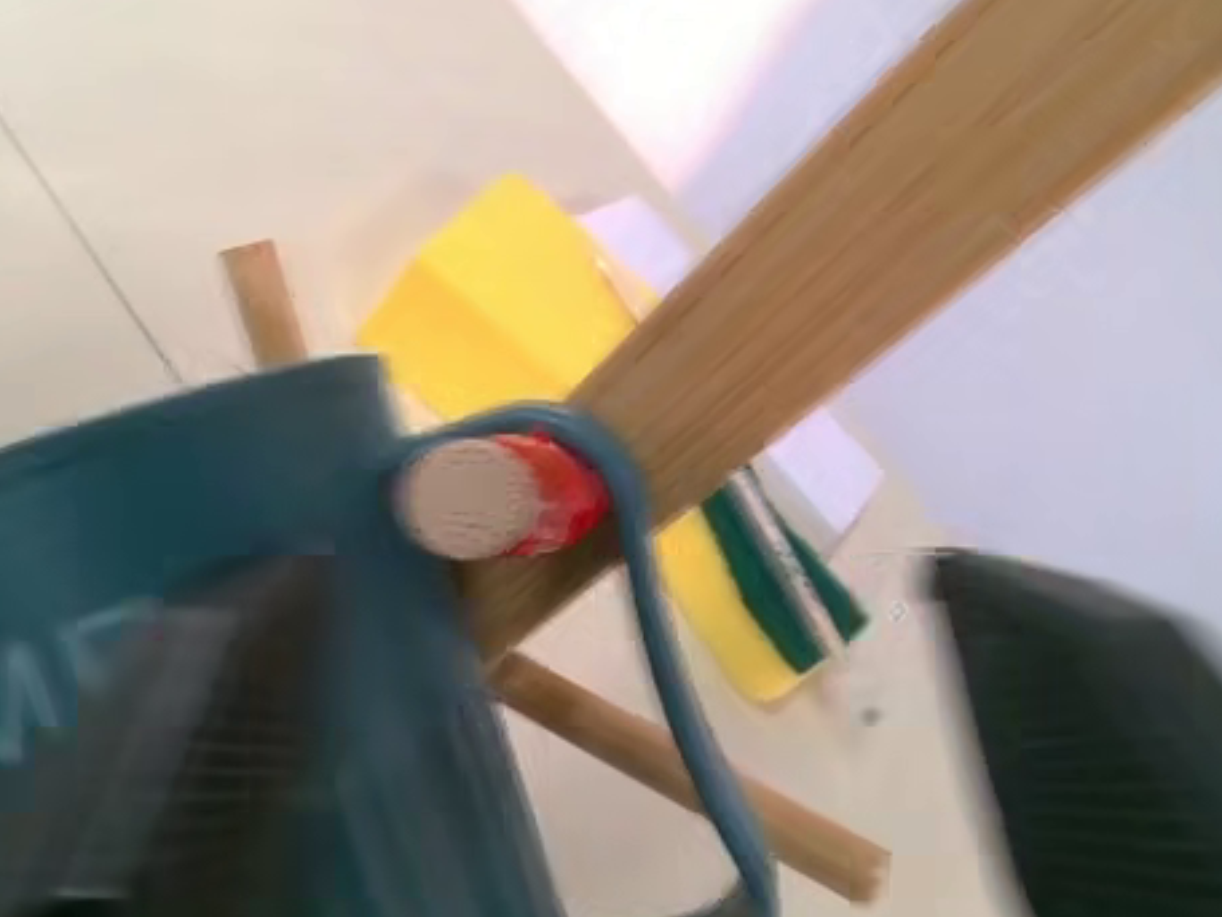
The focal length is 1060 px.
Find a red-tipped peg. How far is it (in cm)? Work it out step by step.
Pixel: (502, 497)
Opposite edges: (496, 433), (505, 556)
Span in pixels = √((505 − 496)² + (556 − 433)²) = 123 px
Real span ≈ 1.3 cm
Distance = focal length × real span / span in pixels = 1060 × 1.3 / 123 = 11.2 cm
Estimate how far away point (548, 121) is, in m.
0.66
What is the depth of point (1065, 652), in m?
0.08
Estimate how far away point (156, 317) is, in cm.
34.1
